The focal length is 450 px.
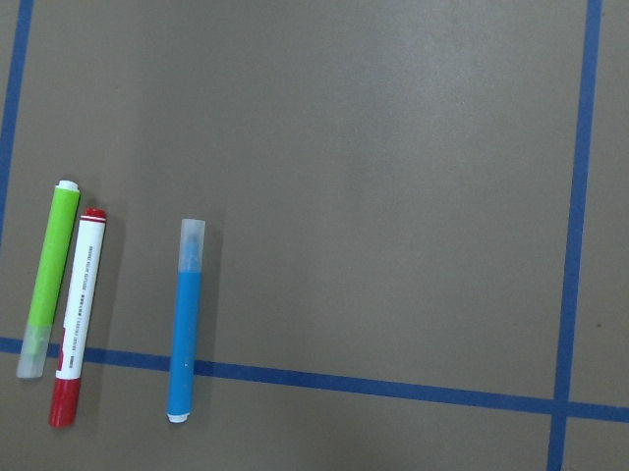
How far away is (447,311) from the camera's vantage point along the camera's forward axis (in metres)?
0.306

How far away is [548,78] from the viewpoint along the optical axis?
1.027 ft

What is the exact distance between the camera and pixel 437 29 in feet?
1.040

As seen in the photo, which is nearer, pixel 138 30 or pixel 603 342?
pixel 603 342

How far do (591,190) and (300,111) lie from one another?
206mm

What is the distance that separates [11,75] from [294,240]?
0.774 ft

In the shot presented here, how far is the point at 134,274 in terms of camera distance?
1.028 ft

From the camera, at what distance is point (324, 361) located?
12.05 inches

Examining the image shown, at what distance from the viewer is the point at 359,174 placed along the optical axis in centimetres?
31.3

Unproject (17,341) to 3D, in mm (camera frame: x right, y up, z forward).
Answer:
(-206, -75, 313)

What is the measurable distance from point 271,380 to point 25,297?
0.594ft

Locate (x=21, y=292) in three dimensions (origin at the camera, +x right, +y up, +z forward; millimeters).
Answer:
(-205, -41, 315)

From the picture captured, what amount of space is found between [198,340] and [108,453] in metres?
0.098

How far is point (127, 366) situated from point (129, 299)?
4.5cm

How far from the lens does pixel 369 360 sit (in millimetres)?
305

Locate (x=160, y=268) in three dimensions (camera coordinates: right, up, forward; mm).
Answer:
(-106, -24, 313)

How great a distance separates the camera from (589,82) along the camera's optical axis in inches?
12.28

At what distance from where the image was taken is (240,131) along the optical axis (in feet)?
1.039

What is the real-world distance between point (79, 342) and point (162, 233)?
91 mm
